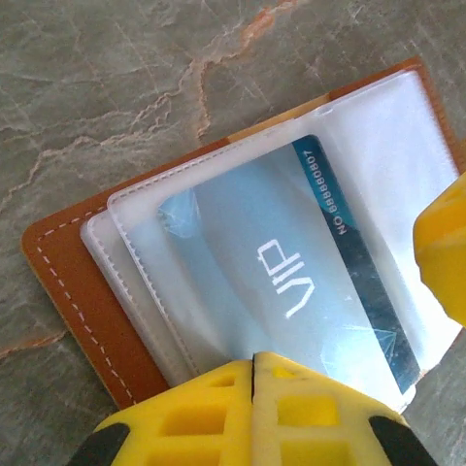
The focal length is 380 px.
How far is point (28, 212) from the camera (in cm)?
8.9
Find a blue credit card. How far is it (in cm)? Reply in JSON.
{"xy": [269, 243], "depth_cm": 10.1}
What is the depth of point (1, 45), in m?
0.093
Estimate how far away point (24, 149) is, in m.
0.091
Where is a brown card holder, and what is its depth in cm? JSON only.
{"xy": [63, 266], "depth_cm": 8.4}
